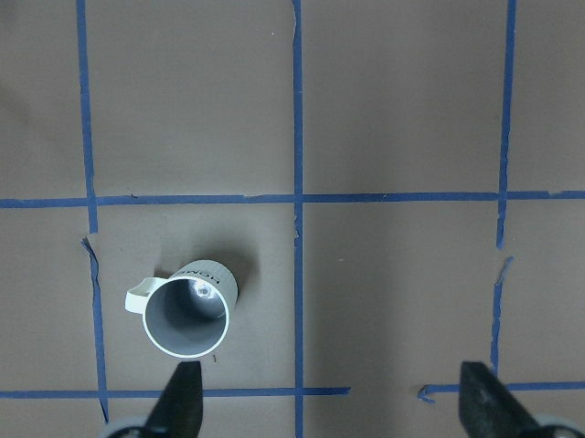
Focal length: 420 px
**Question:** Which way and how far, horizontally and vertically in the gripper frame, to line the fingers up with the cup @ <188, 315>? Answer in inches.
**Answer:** Go 5.5 inches left and 3.7 inches down.

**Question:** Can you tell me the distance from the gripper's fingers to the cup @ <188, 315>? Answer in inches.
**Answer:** Something like 14.7 inches.

